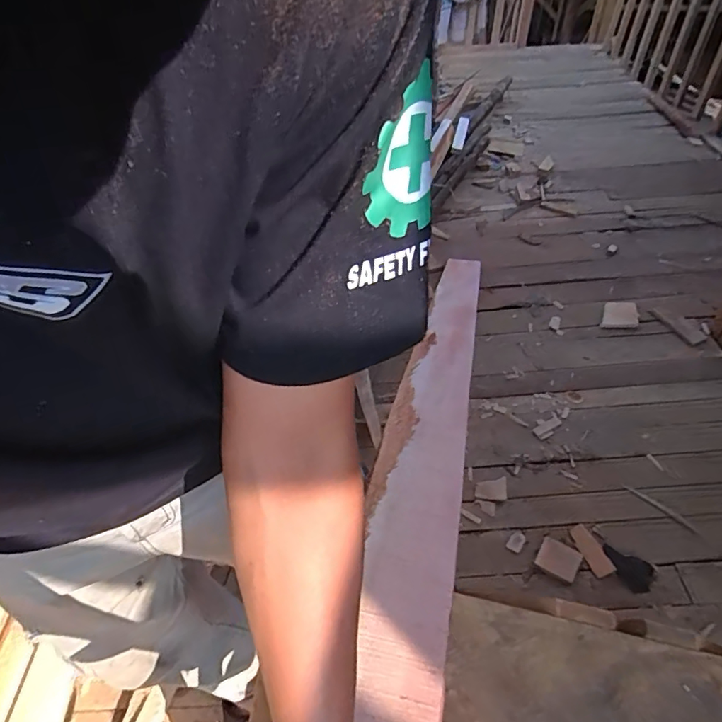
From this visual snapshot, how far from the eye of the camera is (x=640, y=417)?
4.520 ft

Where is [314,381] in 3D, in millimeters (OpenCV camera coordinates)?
(-23, 10, 254)

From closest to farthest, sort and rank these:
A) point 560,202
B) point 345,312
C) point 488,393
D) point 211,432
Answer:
point 345,312 → point 211,432 → point 488,393 → point 560,202

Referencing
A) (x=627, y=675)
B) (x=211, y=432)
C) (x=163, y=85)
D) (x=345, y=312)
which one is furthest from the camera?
(x=627, y=675)

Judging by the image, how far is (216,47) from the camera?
162mm

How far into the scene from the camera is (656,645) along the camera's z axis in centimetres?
46.5

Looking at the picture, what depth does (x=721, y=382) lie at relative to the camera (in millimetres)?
1416

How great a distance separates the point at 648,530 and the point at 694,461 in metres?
0.251

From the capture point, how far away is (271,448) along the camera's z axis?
273 millimetres

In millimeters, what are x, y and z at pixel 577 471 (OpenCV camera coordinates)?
(553, 281, 1297)

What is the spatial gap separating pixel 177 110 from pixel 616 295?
1857mm

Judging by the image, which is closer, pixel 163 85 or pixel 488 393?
pixel 163 85

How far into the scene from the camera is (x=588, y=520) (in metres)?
1.186

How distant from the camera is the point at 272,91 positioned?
171mm

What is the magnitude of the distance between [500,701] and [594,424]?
3.500ft

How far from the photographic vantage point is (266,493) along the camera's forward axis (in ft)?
0.944

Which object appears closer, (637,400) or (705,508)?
(705,508)

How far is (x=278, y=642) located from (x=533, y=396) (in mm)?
1315

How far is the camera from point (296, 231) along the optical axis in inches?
8.42

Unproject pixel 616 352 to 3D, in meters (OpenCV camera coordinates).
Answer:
(0.787, -0.025, 1.564)

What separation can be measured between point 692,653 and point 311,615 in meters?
0.396

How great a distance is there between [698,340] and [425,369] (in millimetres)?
1097

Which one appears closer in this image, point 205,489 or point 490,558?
point 205,489
